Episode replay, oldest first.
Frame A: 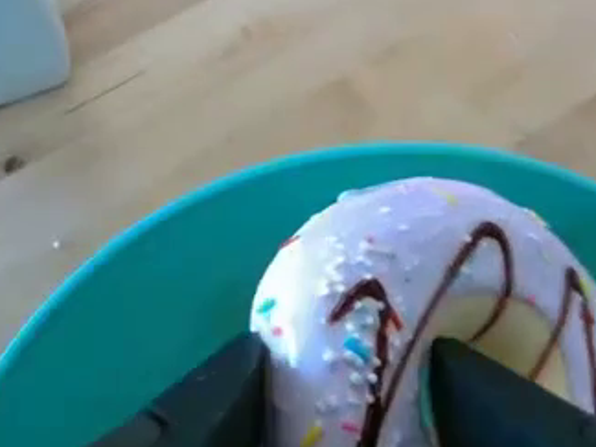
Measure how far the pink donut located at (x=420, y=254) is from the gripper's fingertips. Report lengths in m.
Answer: 0.025 m
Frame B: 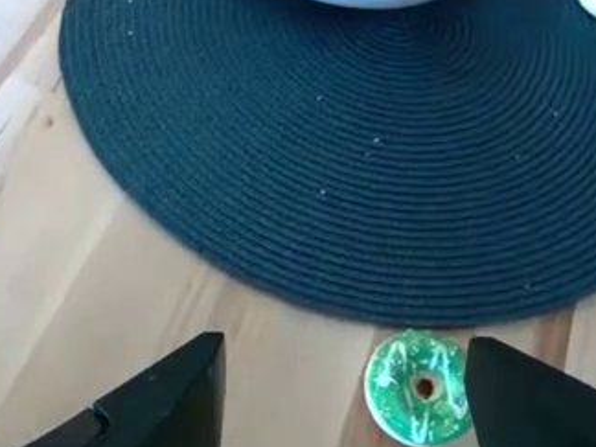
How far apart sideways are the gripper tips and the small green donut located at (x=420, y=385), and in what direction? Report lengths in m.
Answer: right 0.038 m
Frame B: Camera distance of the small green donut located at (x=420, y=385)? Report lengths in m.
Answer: 0.249 m
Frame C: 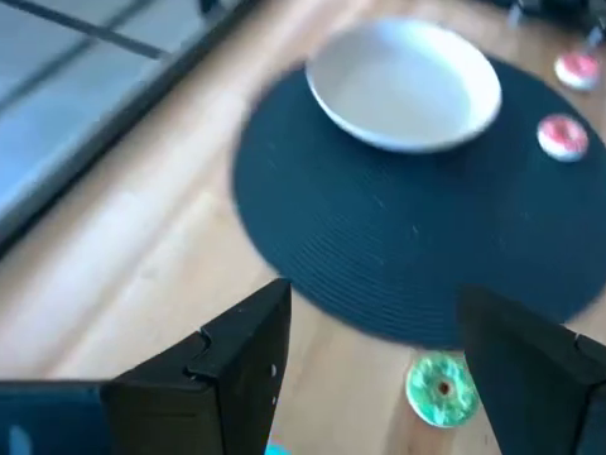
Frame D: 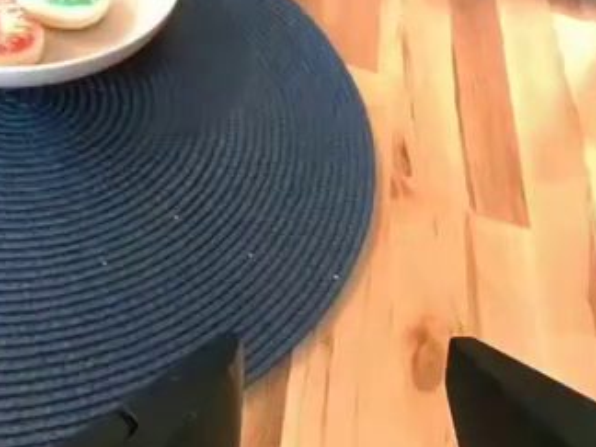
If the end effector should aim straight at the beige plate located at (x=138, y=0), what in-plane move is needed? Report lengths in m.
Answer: left 0.107 m, then up 0.081 m
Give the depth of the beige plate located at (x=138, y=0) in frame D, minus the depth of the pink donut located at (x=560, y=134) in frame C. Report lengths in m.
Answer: -0.071 m
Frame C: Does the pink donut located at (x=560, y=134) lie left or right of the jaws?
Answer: right
